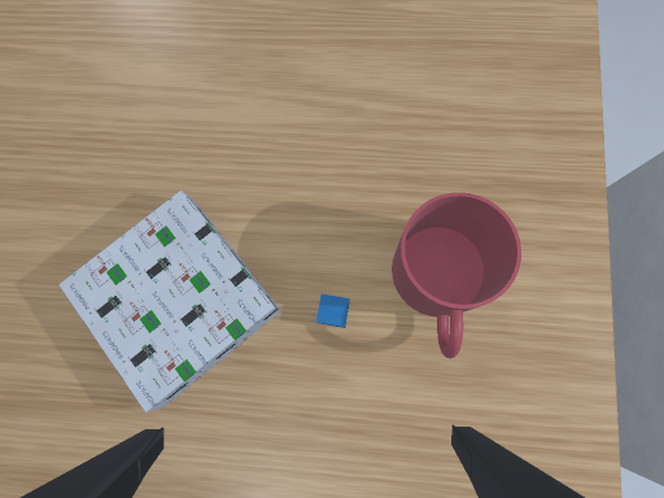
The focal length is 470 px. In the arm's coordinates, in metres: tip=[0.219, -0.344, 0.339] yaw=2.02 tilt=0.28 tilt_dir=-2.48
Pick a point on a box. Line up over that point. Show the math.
Box: at (169, 301)
Going straight down, the gripper lands at: (345, 369)
Offset right in the picture ≈ -0.156 m
Offset up in the picture ≈ 0.062 m
Picture right, in the arm's axes = (cos(yaw), sin(yaw)) = (cos(2.02), sin(2.02)) = (-0.434, 0.901)
Picture up, in the arm's axes = (-sin(yaw), cos(yaw)) = (-0.901, -0.434)
Move = offset right × picture right + offset up × picture up = -0.156 × (-0.434, 0.901) + 0.062 × (-0.901, -0.434) = (0.012, -0.167) m
Target = tip + move = (0.219, -0.344) + (0.012, -0.167) = (0.231, -0.511) m
Distance to move = √(0.012² + (-0.167)²) = 0.167 m
Lined up before the move (within 0.02 m)? 0.167 ≥ 0.02, so no
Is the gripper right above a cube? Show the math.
Cube: at (332, 310)
Going straight down, the gripper lands at: (345, 369)
Offset right in the picture ≈ -0.010 m
Offset up in the picture ≈ 0.053 m
Picture right, in the arm's axes = (cos(yaw), sin(yaw)) = (cos(2.02), sin(2.02)) = (-0.434, 0.901)
Picture up, in the arm's axes = (-sin(yaw), cos(yaw)) = (-0.901, -0.434)
Move = offset right × picture right + offset up × picture up = -0.010 × (-0.434, 0.901) + 0.053 × (-0.901, -0.434) = (-0.043, -0.032) m
Target = tip + move = (0.219, -0.344) + (-0.043, -0.032) = (0.176, -0.376) m
Distance to move = √((-0.043)² + (-0.032)²) = 0.054 m
Lined up (within 0.02 m)? 0.054 ≥ 0.02, so no
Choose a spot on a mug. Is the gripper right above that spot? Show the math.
Mug: at (455, 261)
Going straight down, the gripper lands at: (345, 369)
Offset right in the picture ≈ 0.107 m
Offset up in the picture ≈ 0.099 m
Picture right, in the arm's axes = (cos(yaw), sin(yaw)) = (cos(2.02), sin(2.02)) = (-0.434, 0.901)
Picture up, in the arm's axes = (-sin(yaw), cos(yaw)) = (-0.901, -0.434)
Move = offset right × picture right + offset up × picture up = 0.107 × (-0.434, 0.901) + 0.099 × (-0.901, -0.434) = (-0.136, 0.053) m
Target = tip + move = (0.219, -0.344) + (-0.136, 0.053) = (0.083, -0.291) m
Distance to move = √((-0.136)² + 0.053²) = 0.146 m
Lined up (within 0.02 m)? 0.146 ≥ 0.02, so no
